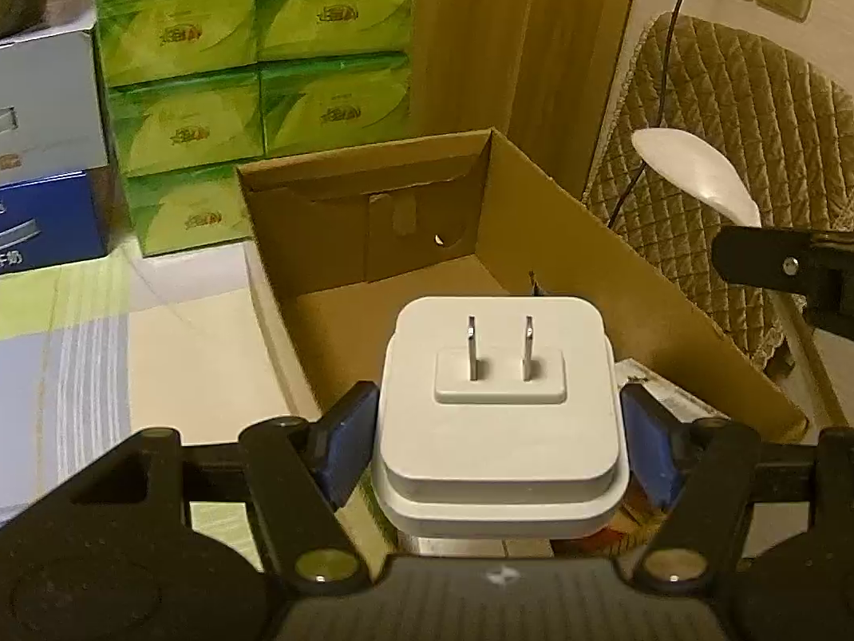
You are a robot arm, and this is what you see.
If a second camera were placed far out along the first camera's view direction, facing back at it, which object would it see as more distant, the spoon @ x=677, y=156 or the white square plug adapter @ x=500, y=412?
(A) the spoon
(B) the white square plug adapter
B
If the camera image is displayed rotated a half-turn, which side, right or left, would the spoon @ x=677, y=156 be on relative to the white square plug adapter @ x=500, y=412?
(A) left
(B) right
A
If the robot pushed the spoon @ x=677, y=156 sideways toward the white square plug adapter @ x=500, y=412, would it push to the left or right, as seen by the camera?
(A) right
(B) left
B
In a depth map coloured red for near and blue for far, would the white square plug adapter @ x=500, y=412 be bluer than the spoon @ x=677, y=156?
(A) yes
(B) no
B
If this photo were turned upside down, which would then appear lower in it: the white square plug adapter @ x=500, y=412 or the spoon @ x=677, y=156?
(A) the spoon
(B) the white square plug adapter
A
